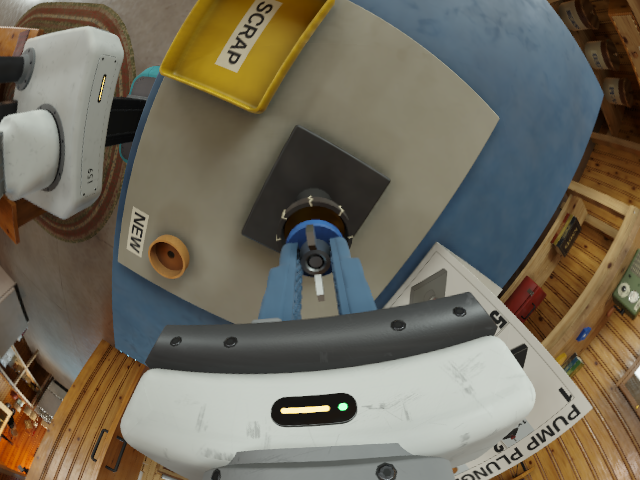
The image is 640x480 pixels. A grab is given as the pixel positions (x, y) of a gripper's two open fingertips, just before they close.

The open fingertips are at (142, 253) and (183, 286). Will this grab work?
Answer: No

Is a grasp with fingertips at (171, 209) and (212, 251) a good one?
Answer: No

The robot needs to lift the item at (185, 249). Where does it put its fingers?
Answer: [[151, 232], [191, 275]]

